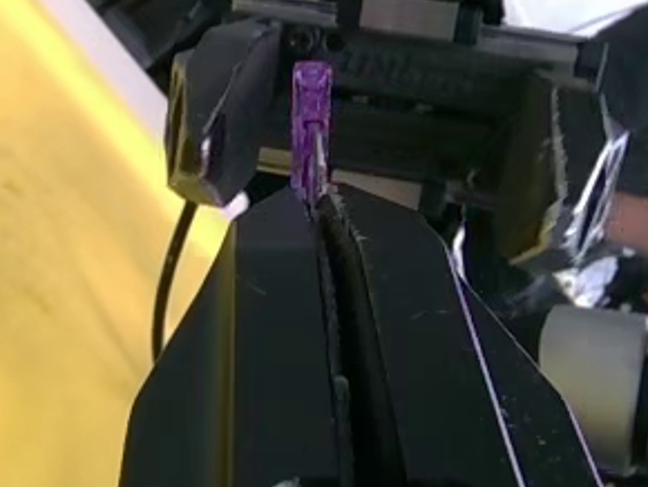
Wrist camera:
- the depth at point (x=41, y=237)?
[1] 19.3 cm [2] 27.1 cm [3] 38.0 cm [4] 13.8 cm
- 3
- Measured from the camera, is point (x=7, y=61) farther than point (x=501, y=103)?
[1] Yes [2] No
- 1
- Give the depth of point (x=70, y=59) relative to the camera.
[1] 53.8 cm [2] 37.4 cm
- 1
- Which of point (x=92, y=77) and point (x=398, y=412) is at the greater distance from the camera?
[1] point (x=92, y=77) [2] point (x=398, y=412)
- 1
- Please tell me the depth of point (x=546, y=213) as seen from the camera.
[1] 29.1 cm [2] 6.9 cm [3] 3.4 cm [4] 14.2 cm
- 4
